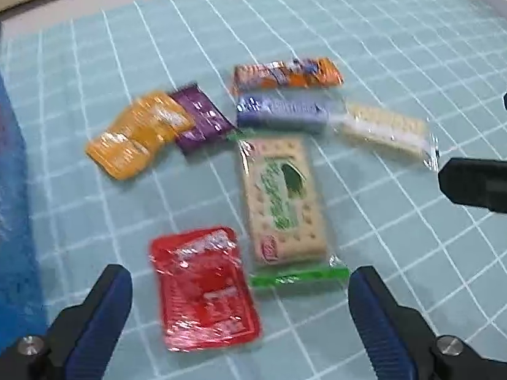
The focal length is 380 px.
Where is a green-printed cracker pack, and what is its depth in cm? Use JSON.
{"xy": [281, 200], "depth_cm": 26.8}
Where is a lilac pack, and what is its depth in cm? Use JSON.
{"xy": [284, 113], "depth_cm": 31.9}
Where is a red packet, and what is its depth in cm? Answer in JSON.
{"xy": [205, 288], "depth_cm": 23.3}
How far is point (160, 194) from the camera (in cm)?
28.0
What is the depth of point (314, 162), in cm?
30.2
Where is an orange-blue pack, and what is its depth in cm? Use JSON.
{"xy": [286, 73], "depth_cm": 34.4}
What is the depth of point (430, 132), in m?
0.326
